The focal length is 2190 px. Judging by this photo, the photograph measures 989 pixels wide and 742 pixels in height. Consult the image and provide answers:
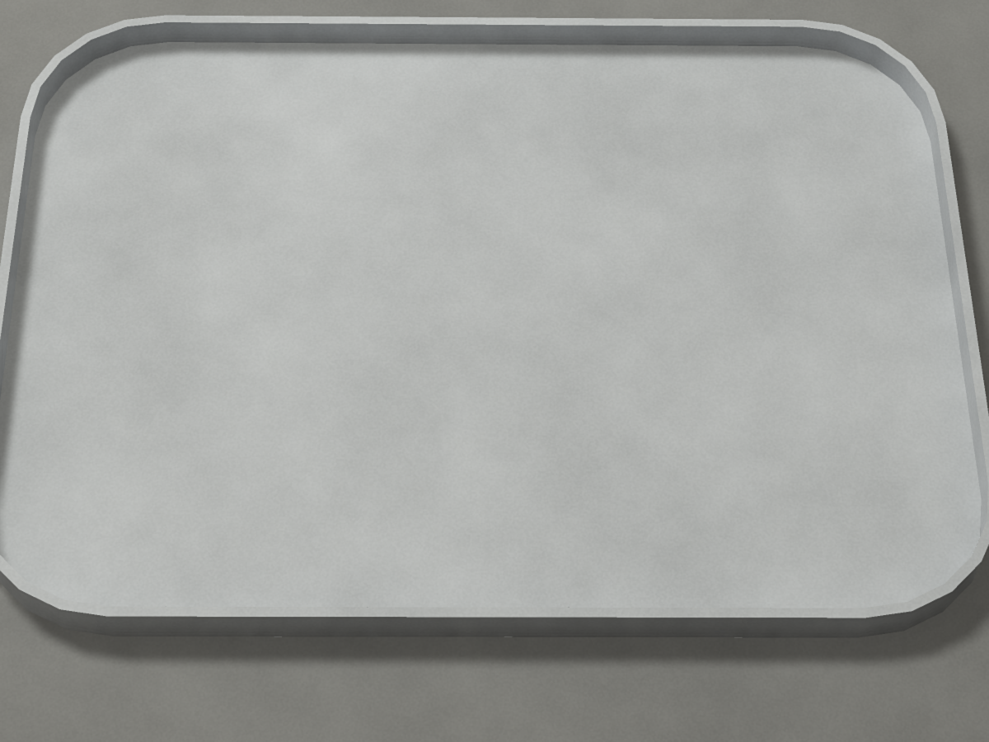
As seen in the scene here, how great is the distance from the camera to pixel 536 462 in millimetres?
628

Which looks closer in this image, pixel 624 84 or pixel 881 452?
pixel 881 452

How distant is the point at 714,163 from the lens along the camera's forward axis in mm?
687

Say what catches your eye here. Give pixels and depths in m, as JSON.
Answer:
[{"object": "tray", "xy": [487, 332], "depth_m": 0.652}]

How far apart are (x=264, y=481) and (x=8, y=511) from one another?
0.07m

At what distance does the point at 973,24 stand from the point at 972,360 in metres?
0.14

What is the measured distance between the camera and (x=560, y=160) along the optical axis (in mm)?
687

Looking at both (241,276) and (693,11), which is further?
(693,11)

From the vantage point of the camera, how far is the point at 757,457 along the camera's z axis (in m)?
0.63

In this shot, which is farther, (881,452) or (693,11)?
(693,11)

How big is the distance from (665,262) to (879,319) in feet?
0.22

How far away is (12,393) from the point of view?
0.64 meters

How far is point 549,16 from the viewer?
72.2cm

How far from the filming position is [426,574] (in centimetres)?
60.9

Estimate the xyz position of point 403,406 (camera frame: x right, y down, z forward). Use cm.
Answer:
(-2.7, 1.0, 63.8)

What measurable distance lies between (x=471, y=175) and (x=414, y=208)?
22 millimetres

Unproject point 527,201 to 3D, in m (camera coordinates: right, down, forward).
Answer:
(0.010, -0.052, 0.678)

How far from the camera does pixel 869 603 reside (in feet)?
1.99
